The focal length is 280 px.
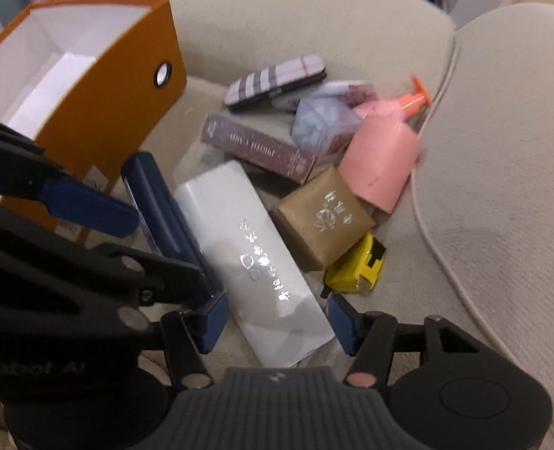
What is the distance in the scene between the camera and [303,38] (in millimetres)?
268

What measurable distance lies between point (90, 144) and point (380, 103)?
0.28 m

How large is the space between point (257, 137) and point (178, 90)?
140 millimetres

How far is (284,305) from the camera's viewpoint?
20.0cm

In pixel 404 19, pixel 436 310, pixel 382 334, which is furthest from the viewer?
pixel 404 19

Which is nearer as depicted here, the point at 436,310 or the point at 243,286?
the point at 436,310

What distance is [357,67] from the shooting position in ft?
0.87

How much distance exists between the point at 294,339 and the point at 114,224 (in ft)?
0.48

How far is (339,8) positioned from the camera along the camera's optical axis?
260 mm

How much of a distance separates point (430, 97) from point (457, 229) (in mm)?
192

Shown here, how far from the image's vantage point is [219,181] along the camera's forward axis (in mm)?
215

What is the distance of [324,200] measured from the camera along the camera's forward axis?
8.39 inches

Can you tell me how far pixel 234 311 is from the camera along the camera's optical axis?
19.8 cm

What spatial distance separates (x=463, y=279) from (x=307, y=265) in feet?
0.41

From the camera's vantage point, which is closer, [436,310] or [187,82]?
[436,310]

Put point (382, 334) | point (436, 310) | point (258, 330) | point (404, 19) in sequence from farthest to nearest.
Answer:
point (404, 19) → point (258, 330) → point (436, 310) → point (382, 334)

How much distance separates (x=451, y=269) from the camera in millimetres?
143

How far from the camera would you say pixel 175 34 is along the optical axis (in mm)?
206

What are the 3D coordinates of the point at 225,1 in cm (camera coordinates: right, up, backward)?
(-6.5, 27.9, -26.4)

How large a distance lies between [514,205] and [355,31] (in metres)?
0.26

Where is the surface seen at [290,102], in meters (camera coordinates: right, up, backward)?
(0.014, 0.133, -0.285)

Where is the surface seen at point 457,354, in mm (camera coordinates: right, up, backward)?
(49, -35, -59)

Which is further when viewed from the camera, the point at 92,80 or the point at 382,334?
the point at 92,80
